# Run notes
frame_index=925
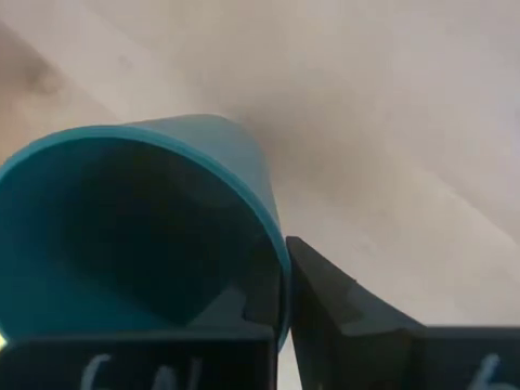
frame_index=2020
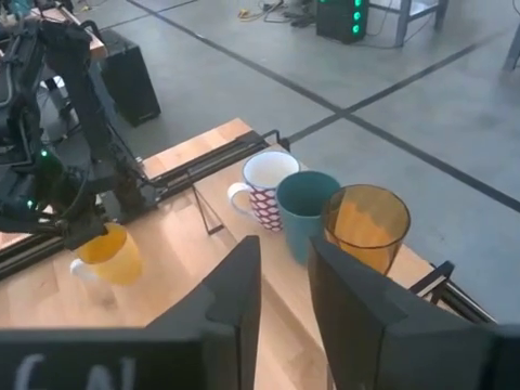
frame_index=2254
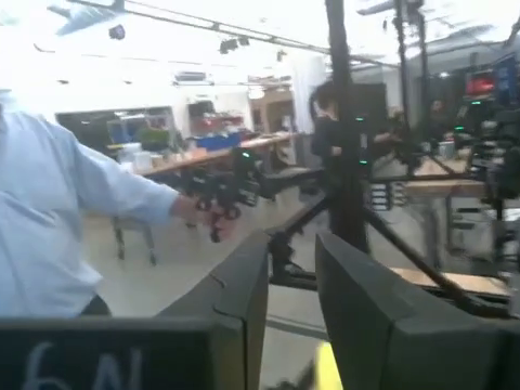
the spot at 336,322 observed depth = 85 millimetres
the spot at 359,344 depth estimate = 71 millimetres
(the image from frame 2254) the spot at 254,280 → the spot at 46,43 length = 4367 millimetres
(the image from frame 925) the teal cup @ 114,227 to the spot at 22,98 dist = 169 millimetres
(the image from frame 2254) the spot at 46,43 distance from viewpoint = 3525 millimetres
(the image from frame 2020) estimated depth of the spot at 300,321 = 455 millimetres
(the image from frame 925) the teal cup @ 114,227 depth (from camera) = 147 millimetres
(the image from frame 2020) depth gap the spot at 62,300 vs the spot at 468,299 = 104 millimetres
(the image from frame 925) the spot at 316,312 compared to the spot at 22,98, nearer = The spot at 316,312
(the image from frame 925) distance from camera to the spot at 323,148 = 208 millimetres
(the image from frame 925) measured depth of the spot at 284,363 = 243 millimetres
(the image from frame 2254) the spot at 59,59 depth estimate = 3605 millimetres
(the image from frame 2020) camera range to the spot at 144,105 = 2573 millimetres
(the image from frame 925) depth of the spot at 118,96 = 230 millimetres
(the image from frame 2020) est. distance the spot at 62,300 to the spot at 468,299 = 749 millimetres
